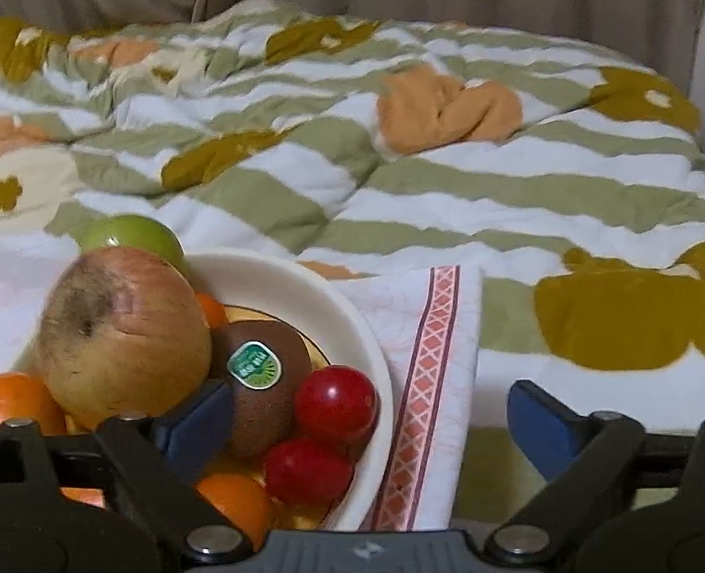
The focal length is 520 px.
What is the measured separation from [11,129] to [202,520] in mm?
1070

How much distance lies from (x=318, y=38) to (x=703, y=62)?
833 mm

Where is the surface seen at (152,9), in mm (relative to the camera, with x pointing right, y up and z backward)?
(-545, 738, -1197)

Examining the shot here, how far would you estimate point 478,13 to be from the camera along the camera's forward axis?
3.670 feet

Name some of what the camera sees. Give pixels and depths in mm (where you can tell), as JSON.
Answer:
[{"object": "large apple", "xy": [125, 343], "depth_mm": 164}, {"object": "green apple", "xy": [135, 236]}, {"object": "cream bowl", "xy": [352, 316], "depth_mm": 236}, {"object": "sticker", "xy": [265, 380], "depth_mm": 206}]

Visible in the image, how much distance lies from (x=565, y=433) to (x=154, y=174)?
72.2 cm

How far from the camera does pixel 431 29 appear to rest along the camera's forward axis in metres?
1.012

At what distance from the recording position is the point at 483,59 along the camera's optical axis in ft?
2.947

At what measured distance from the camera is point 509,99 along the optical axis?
72.7 centimetres

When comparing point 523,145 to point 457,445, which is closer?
point 457,445

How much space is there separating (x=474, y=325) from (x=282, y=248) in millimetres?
361

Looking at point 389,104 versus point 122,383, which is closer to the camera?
point 122,383

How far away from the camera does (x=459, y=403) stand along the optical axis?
235mm

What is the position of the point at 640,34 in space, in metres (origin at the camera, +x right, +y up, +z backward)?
(0.700, 0.608, -1.031)

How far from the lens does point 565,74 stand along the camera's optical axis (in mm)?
798

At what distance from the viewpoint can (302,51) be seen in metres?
0.995

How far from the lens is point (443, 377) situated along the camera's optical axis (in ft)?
0.808

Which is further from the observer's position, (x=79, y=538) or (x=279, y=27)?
(x=279, y=27)
